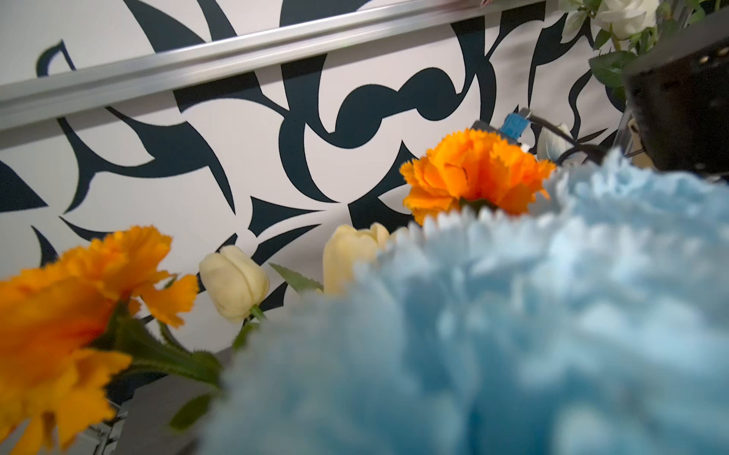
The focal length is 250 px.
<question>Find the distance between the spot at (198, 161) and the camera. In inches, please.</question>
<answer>12.7in</answer>
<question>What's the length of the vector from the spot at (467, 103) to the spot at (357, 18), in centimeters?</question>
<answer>23.7cm</answer>
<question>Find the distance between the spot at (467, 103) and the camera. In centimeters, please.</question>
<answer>44.1cm</answer>
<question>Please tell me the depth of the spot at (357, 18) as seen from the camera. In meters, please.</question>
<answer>0.293m</answer>
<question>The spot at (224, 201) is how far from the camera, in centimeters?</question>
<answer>35.6cm</answer>
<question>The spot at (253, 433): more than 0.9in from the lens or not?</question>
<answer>yes</answer>
